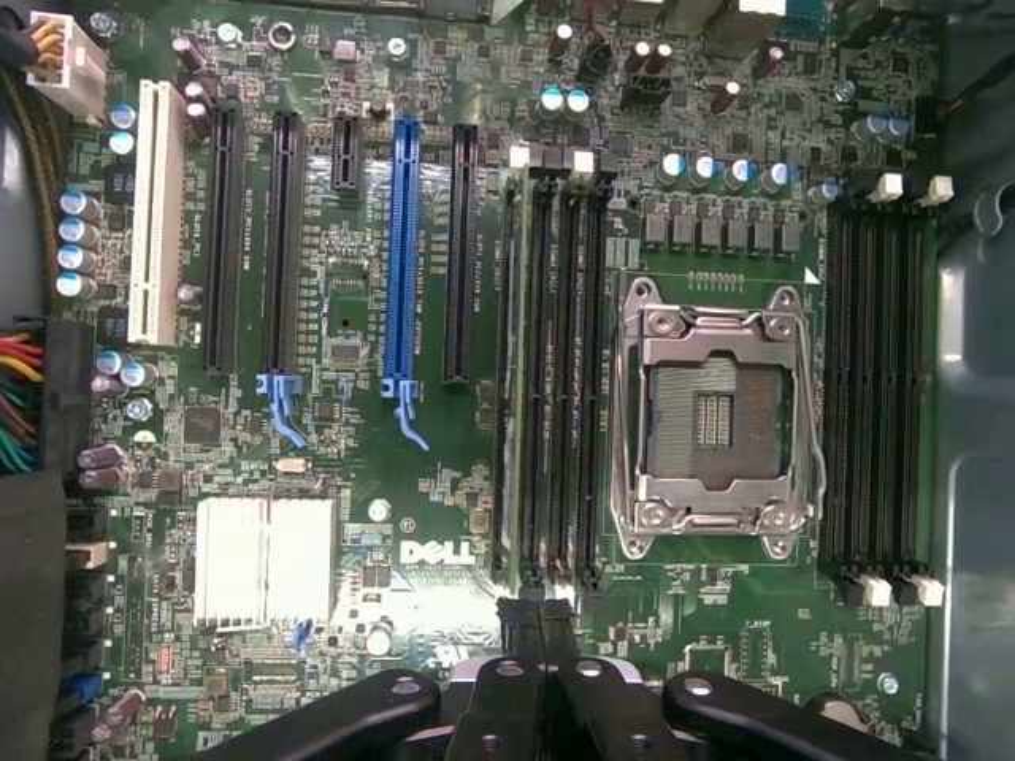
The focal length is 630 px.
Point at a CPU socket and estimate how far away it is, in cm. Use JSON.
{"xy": [717, 416], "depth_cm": 23.5}
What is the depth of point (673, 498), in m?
0.230
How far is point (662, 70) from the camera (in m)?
0.235
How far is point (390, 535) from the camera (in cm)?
22.4
